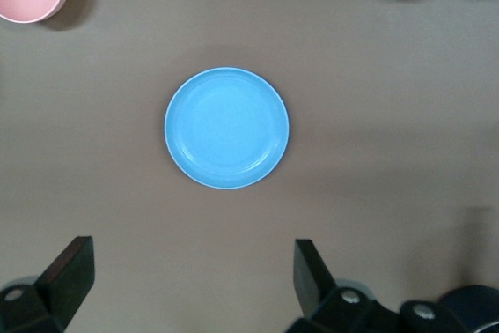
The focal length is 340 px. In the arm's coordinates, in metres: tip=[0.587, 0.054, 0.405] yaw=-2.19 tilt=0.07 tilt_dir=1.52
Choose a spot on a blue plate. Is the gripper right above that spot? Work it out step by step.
Blue plate: at (226, 121)
Where the gripper would land: (225, 121)
Error right in the picture ≈ 0.001 m
Error up in the picture ≈ 0.001 m
Picture right, in the arm's axes = (cos(yaw), sin(yaw)) = (cos(-2.19), sin(-2.19)) = (-0.580, -0.814)
Picture up, in the arm's axes = (-sin(yaw), cos(yaw)) = (0.814, -0.580)
Move = error right × picture right + error up × picture up = 0.001 × (-0.580, -0.814) + 0.001 × (0.814, -0.580) = (0.000, -0.001) m
Target = tip + move = (0.587, 0.054) + (0.000, -0.001) = (0.587, 0.053) m
Distance to move = √(0.000² + (-0.001)²) = 0.001 m
Lined up (within 0.02 m)? 0.001 < 0.02, so yes
